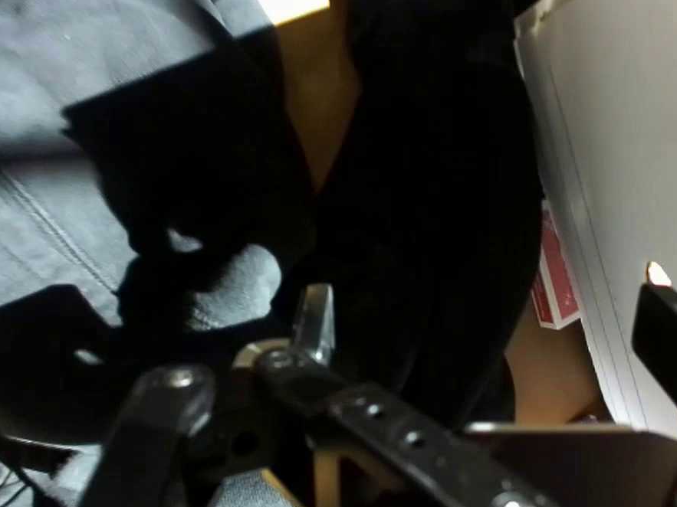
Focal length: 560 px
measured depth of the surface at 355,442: 3.4 in
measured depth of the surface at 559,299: 14.6 in
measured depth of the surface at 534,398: 15.8 in
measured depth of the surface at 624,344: 9.6 in
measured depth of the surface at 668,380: 5.4 in
